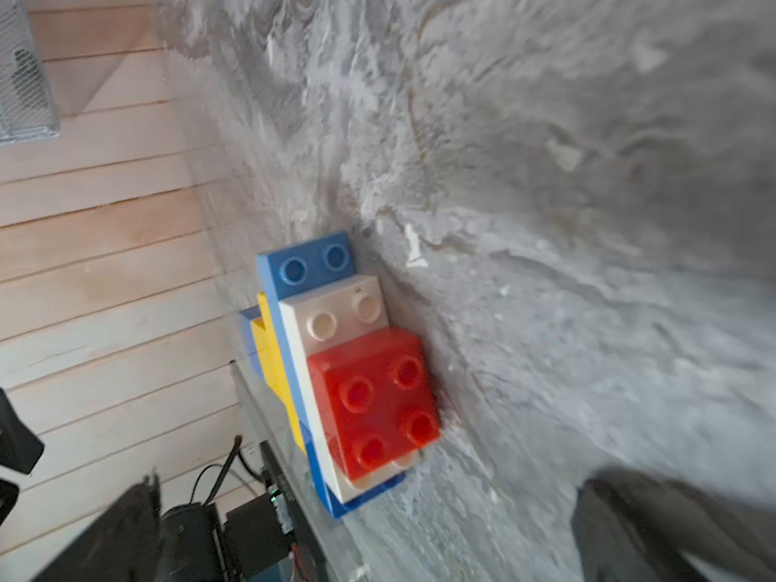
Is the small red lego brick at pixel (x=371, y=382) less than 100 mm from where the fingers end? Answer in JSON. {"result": true}
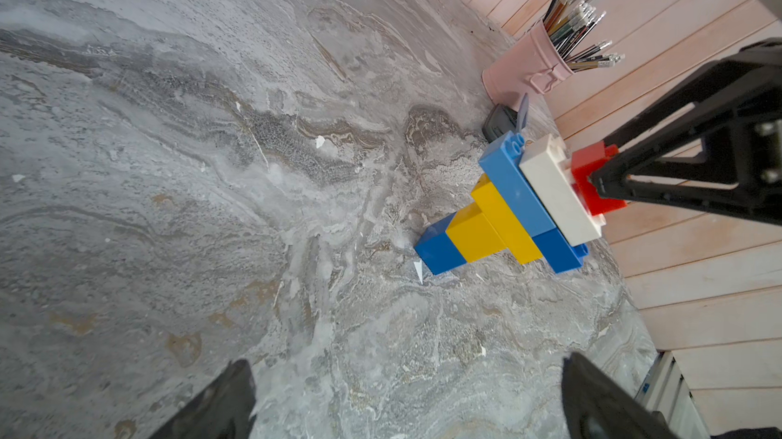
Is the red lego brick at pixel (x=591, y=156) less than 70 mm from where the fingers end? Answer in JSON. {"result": false}
